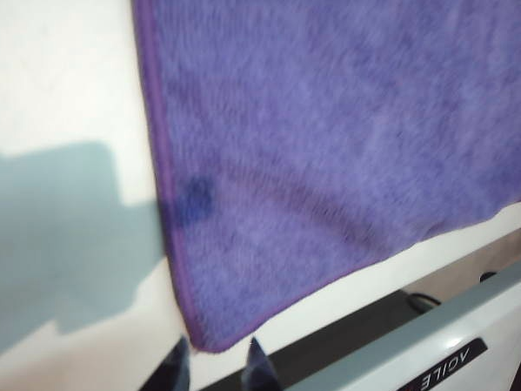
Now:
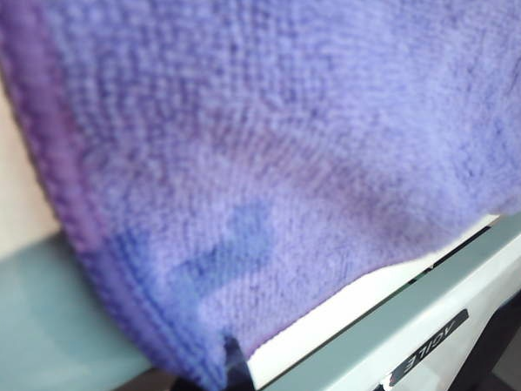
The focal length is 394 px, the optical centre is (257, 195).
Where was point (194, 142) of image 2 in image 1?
[219, 175]
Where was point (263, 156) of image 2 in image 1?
[253, 183]
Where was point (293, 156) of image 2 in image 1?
[268, 182]
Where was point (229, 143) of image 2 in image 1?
[235, 176]
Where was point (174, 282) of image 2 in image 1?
[210, 250]
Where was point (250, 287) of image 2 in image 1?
[255, 265]
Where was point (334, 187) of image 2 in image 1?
[298, 203]
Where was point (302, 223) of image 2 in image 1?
[284, 228]
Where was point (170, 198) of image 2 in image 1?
[207, 203]
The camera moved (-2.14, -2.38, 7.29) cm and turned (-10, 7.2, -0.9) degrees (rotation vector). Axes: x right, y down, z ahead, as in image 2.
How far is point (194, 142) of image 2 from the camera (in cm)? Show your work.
Match in image 1: (219, 175)
Lens distortion: small
Corrected for the turn = (219, 175) rotated by (10, -7.2, 0.9) degrees = (167, 102)
Shift in y = 102 - 142 = -40 px
Pixels from centre = 102 - 195 = -93 px
Depth = (focal length · move down - pixels from centre · move ahead) / shift = (394 · (-2.38) - (-93) · 7.29) / (-40) = (-937.72 - (-677.97)) / (-40) = -259.75 / (-40) = 6.5 cm
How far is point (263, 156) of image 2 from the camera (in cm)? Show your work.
Match in image 1: (253, 183)
Lens distortion: small
Corrected for the turn = (253, 183) rotated by (10, -7.2, 0.9) degrees = (203, 112)
Shift in x = 203 - 263 = -60 px
Pixels from centre = 203 - 257 = -54 px
Depth = (focal length · move right - pixels from centre · move ahead) / shift = (394 · (-2.14) - (-54) · 7.29) / (-60) = (-843.16 - (-393.66)) / (-60) = -449.5 / (-60) = 7.5 cm
